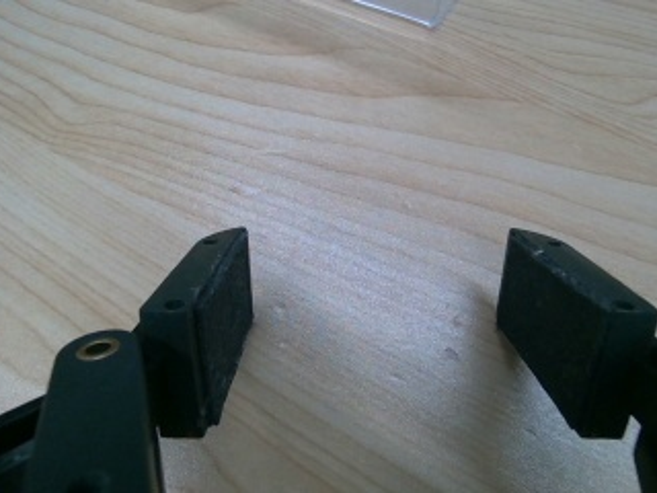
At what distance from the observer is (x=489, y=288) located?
0.358 ft

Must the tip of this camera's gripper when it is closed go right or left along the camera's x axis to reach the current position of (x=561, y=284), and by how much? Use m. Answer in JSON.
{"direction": "right", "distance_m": 0.027}

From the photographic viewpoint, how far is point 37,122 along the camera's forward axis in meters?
0.138

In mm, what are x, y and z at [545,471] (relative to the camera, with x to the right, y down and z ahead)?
(44, 46, 89)

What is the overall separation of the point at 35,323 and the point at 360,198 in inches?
3.42

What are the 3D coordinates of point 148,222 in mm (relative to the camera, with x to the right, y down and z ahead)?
(-48, -6, 120)

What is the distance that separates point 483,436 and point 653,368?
0.041 m

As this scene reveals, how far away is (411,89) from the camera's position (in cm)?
14.3

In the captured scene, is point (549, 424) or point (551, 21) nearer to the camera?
point (549, 424)

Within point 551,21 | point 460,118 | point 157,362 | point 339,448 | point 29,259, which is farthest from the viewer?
point 551,21

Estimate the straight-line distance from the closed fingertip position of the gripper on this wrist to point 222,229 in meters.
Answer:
0.041

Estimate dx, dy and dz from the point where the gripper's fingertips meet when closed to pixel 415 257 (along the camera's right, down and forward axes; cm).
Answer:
(1.2, -0.1, 0.4)

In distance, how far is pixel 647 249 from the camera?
4.49 inches

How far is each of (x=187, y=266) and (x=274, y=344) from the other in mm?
35

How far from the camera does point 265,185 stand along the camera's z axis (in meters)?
0.125

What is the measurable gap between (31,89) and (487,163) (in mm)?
147

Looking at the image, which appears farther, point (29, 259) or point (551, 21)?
point (551, 21)

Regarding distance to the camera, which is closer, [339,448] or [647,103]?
[339,448]

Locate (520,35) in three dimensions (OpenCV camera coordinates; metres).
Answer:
(0.069, -0.075, 0.156)

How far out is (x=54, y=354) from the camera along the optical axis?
0.103m

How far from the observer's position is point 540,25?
0.521 ft

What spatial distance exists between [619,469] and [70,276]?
13.3cm

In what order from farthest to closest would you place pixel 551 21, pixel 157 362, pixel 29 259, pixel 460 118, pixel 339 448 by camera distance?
pixel 551 21
pixel 460 118
pixel 29 259
pixel 339 448
pixel 157 362

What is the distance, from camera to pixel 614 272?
0.111 m

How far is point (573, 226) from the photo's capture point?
0.385 ft

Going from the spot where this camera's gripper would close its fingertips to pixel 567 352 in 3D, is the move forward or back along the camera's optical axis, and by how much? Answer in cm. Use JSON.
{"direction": "back", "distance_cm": 4.0}

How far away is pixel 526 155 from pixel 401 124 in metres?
0.038
